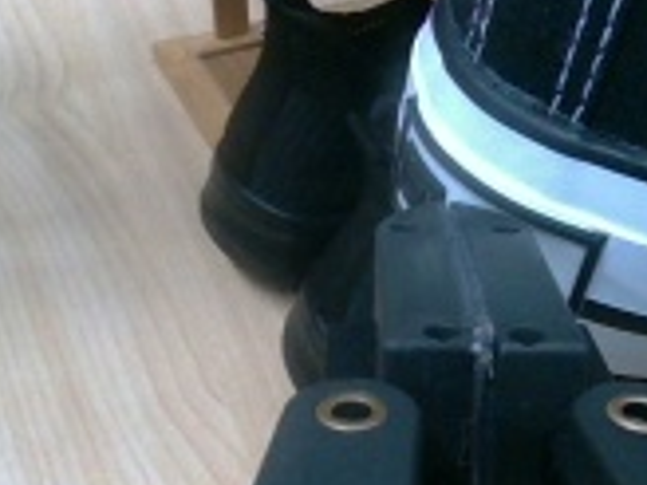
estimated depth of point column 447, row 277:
95 mm.
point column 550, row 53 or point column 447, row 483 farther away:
Point column 550, row 53.
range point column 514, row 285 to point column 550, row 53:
61 mm.
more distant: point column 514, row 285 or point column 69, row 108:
Point column 69, row 108.
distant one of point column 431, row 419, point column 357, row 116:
Point column 357, row 116.
